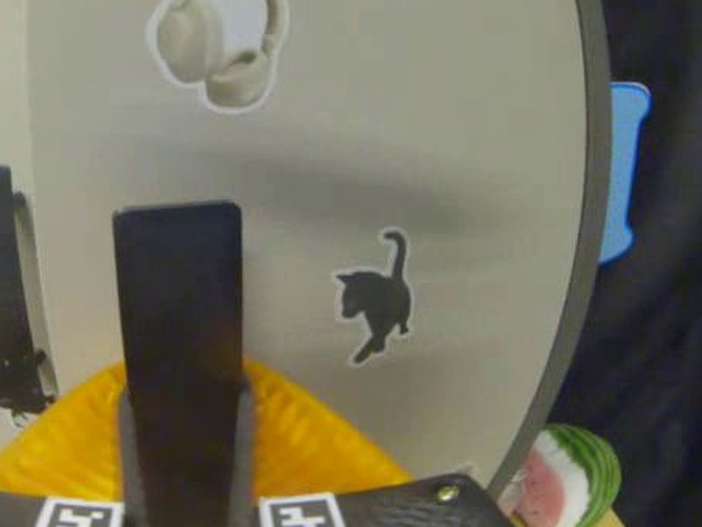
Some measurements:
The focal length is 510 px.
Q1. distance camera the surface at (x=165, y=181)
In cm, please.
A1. Estimated at 16.5 centimeters.

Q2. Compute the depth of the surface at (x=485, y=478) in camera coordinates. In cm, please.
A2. I'd say 27.5 centimeters.

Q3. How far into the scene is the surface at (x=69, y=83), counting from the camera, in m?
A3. That's 0.144 meters.

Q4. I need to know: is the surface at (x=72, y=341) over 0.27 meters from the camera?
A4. No.

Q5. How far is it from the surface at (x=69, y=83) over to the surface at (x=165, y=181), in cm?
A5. About 5.5 centimeters, straight-line.

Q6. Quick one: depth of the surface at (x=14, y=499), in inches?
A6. Looks like 2.6 inches.

